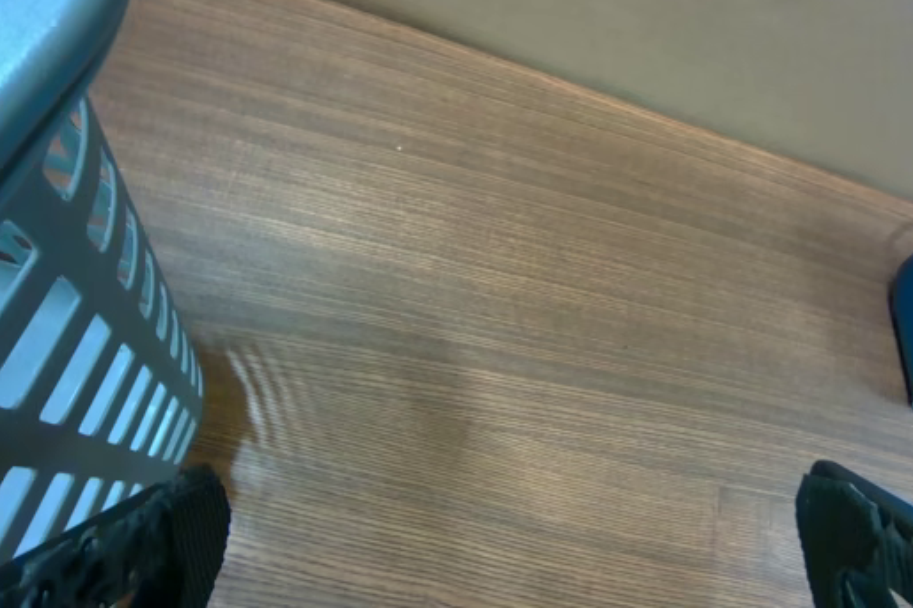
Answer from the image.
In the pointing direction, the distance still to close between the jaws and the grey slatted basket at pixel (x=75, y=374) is 1.9 inches.
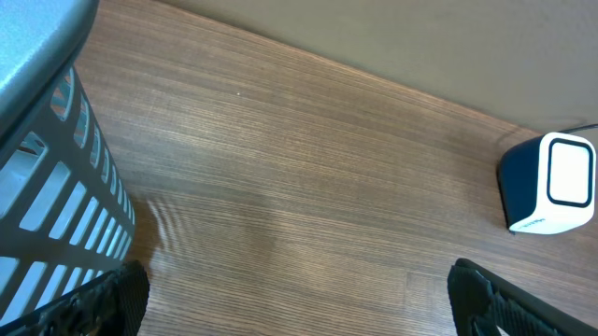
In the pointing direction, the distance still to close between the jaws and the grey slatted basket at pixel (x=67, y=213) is 1.9 inches.
